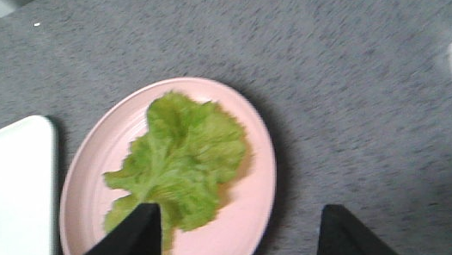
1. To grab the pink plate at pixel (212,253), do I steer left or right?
Left
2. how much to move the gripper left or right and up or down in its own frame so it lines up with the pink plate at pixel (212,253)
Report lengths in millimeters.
Left by 21 mm, then down by 136 mm
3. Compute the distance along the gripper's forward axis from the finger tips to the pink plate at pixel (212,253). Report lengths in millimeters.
171 mm
